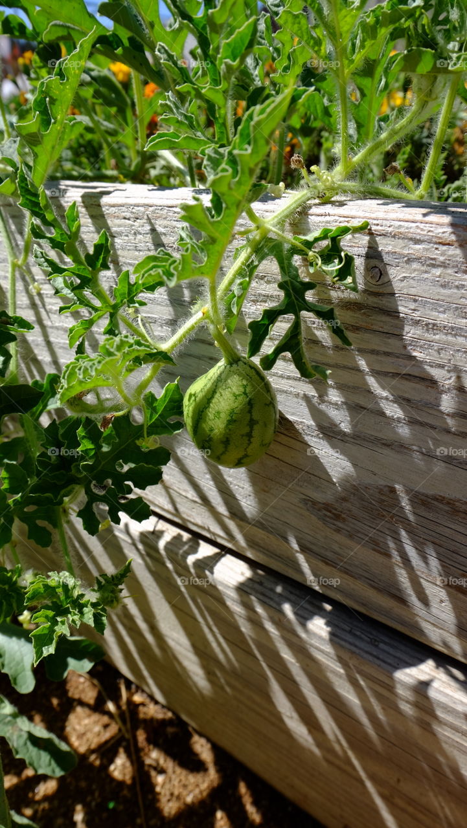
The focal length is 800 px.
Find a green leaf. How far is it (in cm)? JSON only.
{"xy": [56, 110], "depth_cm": 49.2}
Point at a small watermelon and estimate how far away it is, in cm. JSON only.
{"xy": [231, 413], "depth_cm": 48.8}
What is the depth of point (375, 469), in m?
0.521
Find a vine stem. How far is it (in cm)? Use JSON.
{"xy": [438, 138], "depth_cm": 50.5}
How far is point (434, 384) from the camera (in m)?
0.472
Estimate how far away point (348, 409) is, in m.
0.518
